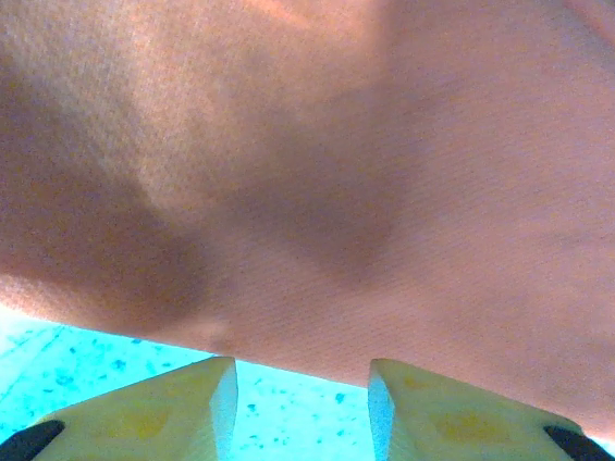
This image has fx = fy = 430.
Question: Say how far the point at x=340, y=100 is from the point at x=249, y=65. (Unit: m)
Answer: 0.022 meters

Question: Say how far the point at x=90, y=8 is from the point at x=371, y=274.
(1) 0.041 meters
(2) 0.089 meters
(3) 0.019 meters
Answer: 2

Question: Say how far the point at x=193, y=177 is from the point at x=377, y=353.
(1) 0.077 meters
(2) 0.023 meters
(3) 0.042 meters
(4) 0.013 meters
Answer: 1

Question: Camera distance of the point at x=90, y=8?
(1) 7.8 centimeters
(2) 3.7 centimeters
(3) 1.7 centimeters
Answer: 1

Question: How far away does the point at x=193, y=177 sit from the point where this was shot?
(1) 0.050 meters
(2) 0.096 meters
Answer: 2

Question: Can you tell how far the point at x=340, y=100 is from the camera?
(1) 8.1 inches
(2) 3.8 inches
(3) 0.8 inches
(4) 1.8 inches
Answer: 2

